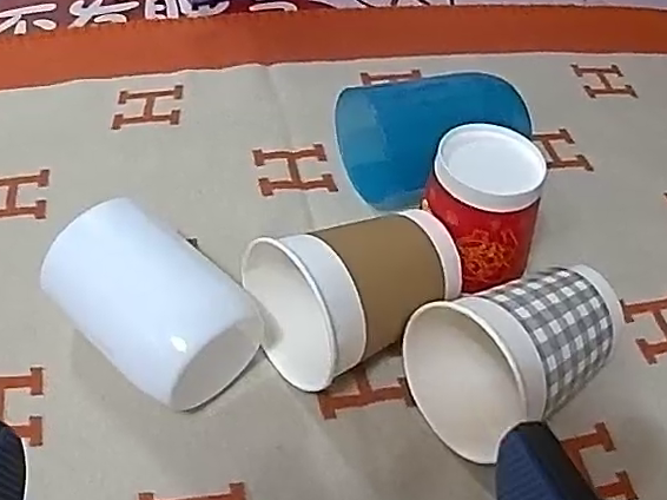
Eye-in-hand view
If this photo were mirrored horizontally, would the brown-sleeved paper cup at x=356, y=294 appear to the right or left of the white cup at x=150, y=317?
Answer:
left
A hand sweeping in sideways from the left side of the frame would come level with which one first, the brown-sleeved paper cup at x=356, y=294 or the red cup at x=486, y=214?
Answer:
the brown-sleeved paper cup
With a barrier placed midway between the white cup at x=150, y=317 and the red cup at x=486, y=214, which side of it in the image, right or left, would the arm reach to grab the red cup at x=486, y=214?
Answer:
right
